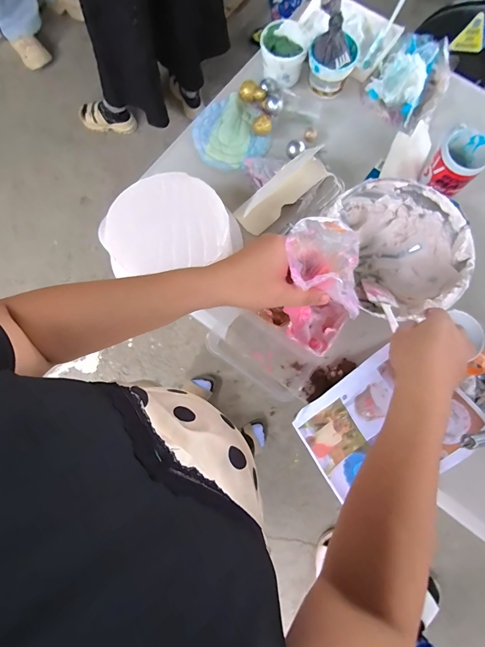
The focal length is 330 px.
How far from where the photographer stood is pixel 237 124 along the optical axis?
2.188ft

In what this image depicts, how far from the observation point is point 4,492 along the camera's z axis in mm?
176

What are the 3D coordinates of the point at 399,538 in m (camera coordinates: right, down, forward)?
(0.126, 0.173, 0.265)

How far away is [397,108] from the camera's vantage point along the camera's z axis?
67.4 cm

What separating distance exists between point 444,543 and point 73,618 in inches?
57.37

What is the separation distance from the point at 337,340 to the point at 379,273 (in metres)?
0.149

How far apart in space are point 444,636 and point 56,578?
1563 mm

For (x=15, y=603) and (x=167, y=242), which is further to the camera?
(x=167, y=242)

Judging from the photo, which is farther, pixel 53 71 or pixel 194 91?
pixel 53 71

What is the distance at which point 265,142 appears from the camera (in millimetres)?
679

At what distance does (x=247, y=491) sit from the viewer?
334 mm

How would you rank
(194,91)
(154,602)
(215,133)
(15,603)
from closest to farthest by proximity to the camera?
1. (15,603)
2. (154,602)
3. (215,133)
4. (194,91)

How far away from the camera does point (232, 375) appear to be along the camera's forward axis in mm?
1309

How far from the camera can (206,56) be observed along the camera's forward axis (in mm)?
1389

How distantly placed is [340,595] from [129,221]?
55.6 centimetres

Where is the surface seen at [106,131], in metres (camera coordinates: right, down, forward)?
(-0.613, -0.869, 1.495)

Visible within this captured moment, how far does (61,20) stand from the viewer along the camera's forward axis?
63.89 inches

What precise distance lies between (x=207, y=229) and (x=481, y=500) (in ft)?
2.164

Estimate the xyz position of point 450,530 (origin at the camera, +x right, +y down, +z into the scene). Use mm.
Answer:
(745, 743, 1187)

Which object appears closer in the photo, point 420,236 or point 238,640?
point 238,640

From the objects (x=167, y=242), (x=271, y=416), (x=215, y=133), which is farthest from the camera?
(x=271, y=416)

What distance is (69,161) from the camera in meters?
1.497

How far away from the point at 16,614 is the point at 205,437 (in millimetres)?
200
